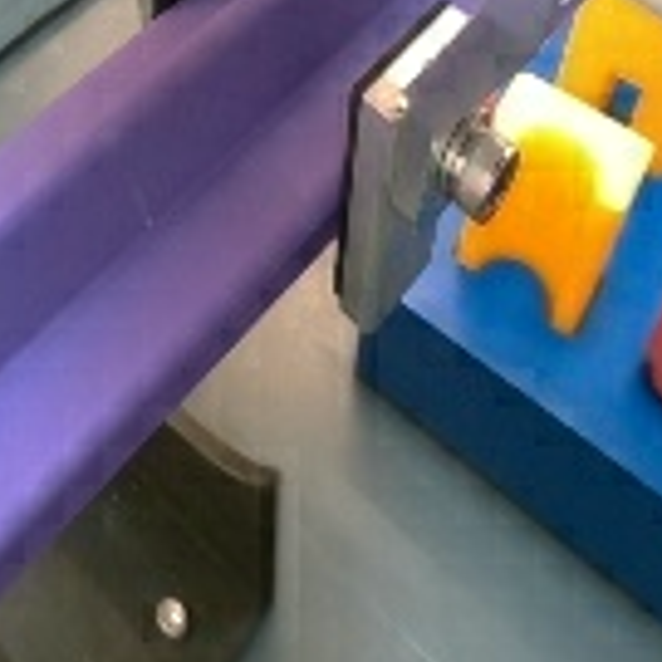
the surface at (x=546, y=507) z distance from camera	302 millimetres.
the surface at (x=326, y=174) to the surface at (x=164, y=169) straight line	29 millimetres.
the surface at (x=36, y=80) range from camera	405 millimetres.
